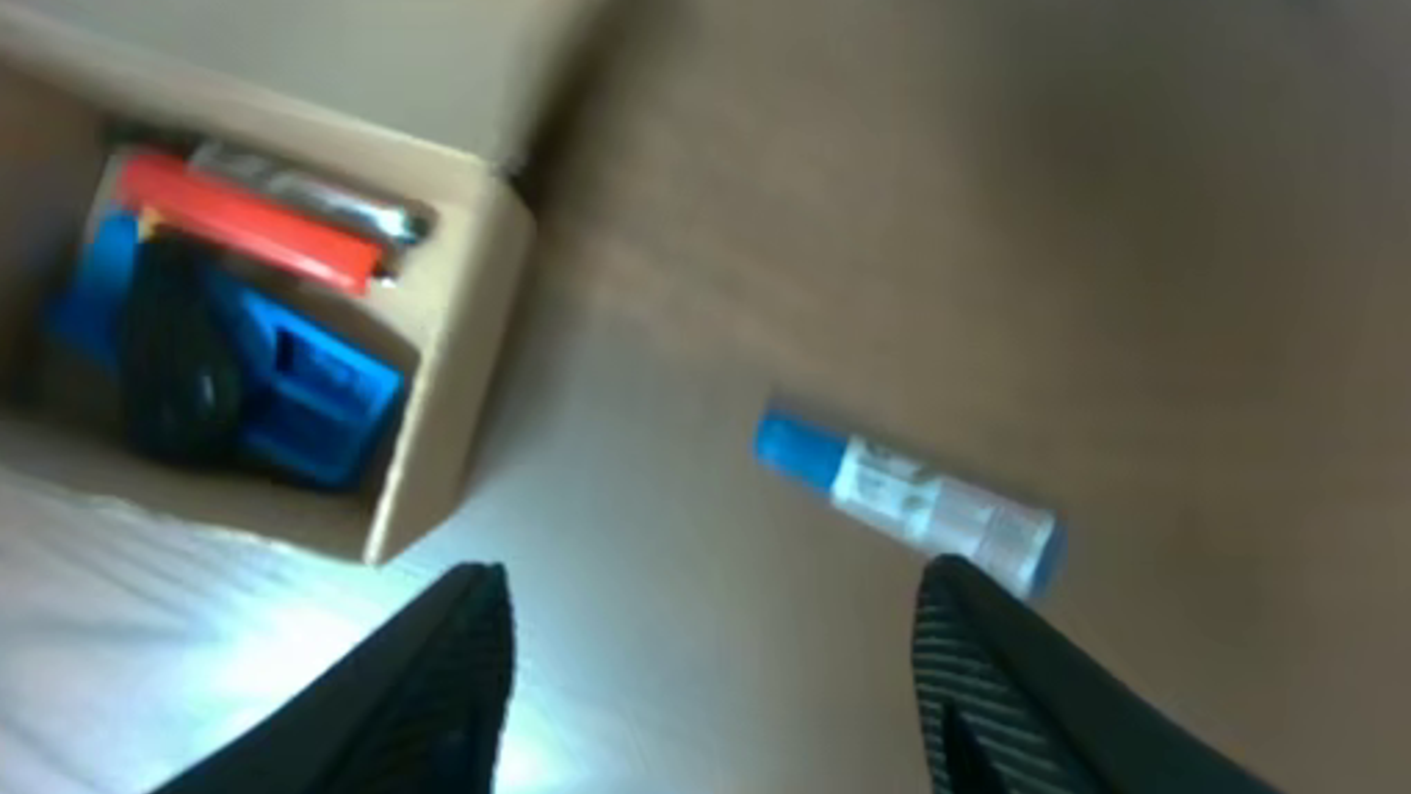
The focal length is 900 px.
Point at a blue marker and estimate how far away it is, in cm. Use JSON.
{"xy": [950, 518], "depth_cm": 38.6}
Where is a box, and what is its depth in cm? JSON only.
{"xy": [330, 6], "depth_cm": 34.8}
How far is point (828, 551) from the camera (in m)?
0.387
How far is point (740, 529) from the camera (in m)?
0.386
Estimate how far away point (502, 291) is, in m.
0.354
